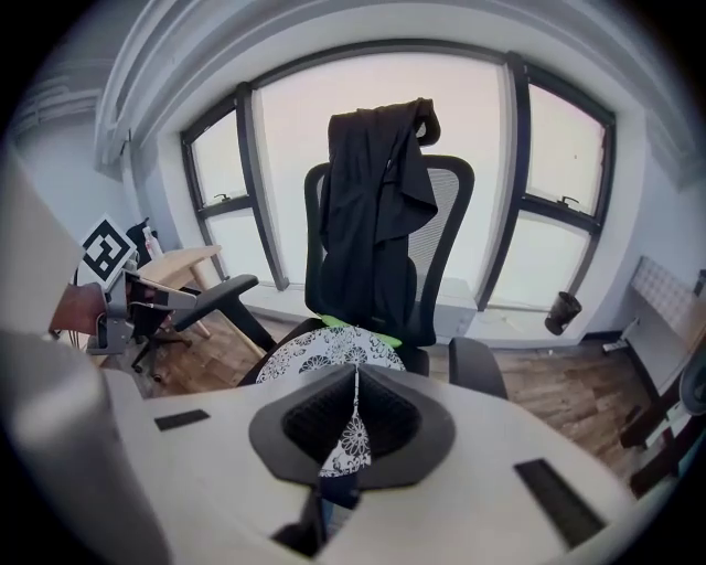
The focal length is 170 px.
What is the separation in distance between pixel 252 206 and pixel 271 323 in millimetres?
929

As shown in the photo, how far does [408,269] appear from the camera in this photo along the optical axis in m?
0.43

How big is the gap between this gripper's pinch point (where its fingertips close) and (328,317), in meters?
0.51

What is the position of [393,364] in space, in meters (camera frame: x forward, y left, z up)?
(0.420, -0.109, -0.227)

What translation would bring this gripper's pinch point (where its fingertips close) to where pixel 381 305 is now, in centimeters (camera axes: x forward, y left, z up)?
(36.6, -8.7, -1.5)

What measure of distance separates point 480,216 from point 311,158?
43.42 inches

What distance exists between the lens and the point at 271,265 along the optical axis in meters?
1.35

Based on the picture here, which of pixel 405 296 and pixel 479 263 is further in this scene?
pixel 479 263

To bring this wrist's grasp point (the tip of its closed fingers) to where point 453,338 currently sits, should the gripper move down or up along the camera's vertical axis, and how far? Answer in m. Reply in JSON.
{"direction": "down", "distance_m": 0.050}

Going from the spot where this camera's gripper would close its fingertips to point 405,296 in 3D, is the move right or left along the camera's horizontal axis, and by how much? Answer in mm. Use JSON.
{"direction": "right", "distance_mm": 147}

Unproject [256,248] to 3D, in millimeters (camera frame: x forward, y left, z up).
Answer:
(1374, 875, 295)

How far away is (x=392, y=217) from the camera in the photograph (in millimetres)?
412

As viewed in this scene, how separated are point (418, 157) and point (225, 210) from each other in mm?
1574

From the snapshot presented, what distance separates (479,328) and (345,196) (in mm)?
1139

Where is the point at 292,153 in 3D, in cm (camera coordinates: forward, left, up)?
(92.0, 40.3, 85.3)

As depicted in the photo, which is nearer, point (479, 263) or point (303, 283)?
point (479, 263)

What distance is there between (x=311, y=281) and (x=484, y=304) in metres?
1.18

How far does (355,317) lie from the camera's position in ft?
1.77

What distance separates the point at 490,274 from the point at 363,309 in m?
0.94

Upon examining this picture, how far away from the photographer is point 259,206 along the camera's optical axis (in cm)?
108.2

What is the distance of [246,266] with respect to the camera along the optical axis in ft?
5.02

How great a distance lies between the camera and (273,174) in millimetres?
1031

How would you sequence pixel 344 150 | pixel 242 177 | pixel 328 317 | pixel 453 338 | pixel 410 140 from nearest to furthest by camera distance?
pixel 453 338 → pixel 410 140 → pixel 344 150 → pixel 328 317 → pixel 242 177

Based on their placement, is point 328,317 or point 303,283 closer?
point 328,317

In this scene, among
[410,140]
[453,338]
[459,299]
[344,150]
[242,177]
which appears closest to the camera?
[453,338]

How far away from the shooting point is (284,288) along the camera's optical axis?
1.49 metres

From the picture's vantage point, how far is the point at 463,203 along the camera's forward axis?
0.35 m
